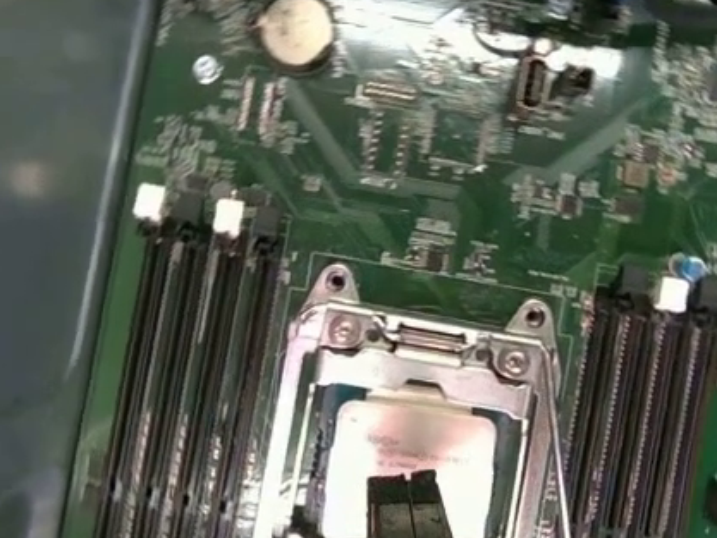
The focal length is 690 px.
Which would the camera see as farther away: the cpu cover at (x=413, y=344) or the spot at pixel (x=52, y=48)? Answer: cpu cover at (x=413, y=344)
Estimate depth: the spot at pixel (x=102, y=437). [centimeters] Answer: 19.1
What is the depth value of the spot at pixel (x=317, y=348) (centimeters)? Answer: 18.7
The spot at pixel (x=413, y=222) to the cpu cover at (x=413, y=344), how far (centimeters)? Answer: 3.4
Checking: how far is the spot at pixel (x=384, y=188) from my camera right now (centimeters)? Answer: 19.0
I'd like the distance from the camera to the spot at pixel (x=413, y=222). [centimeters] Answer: 19.0
